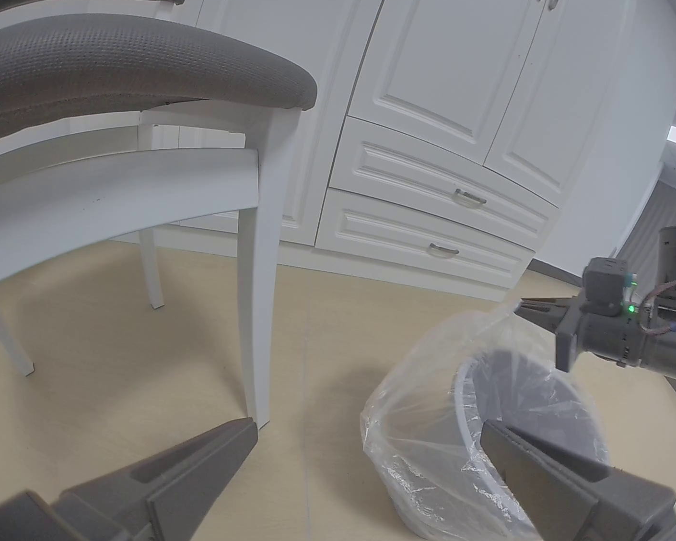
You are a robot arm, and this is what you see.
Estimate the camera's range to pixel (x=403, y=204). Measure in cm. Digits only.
67.1
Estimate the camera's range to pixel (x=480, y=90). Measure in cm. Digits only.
50.7
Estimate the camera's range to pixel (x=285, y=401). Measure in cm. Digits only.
39.5
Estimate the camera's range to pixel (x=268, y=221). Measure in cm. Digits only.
18.3
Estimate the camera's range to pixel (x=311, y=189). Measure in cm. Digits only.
64.4
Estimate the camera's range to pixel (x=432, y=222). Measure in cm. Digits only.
70.2
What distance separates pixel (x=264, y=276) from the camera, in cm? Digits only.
20.6
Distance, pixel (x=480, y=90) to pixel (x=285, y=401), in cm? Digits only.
84.1
